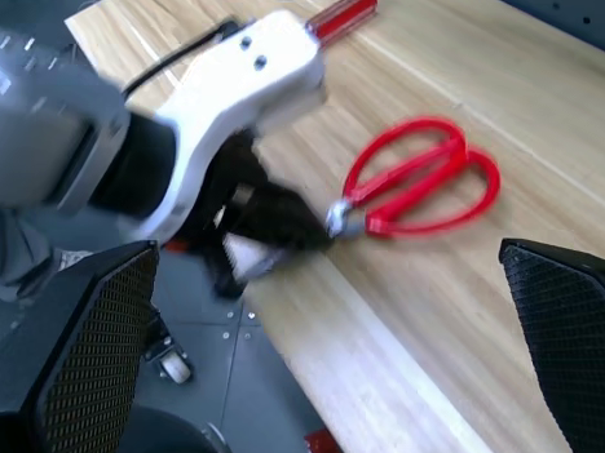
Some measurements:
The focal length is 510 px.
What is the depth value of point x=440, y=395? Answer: 24.9 centimeters
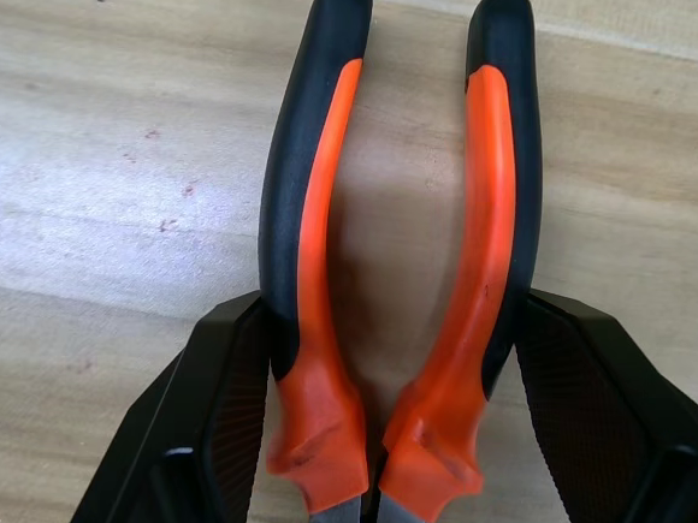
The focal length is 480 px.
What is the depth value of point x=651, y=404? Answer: 6.3 centimeters
